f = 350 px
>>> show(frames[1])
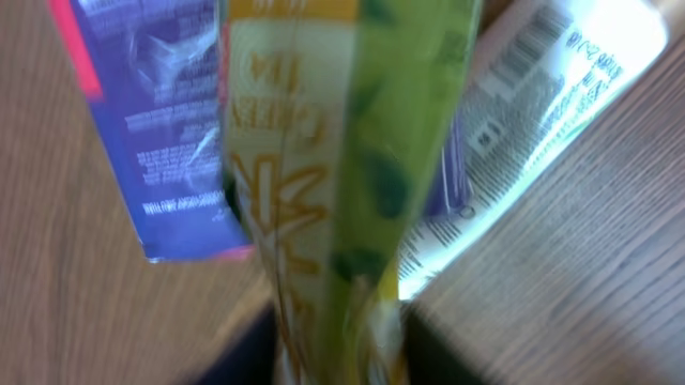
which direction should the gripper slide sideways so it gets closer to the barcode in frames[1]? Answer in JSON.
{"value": "right"}
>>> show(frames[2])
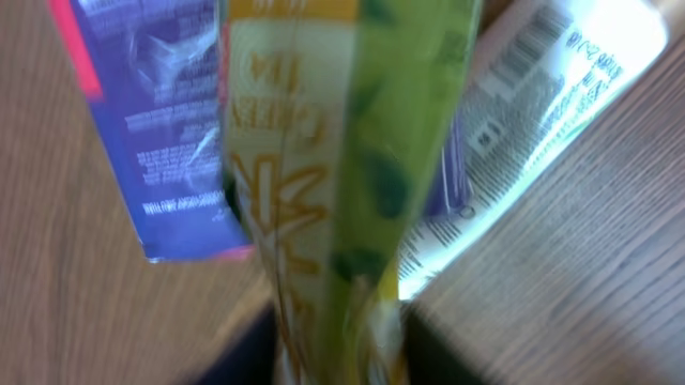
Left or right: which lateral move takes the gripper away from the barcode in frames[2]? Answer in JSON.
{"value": "left"}
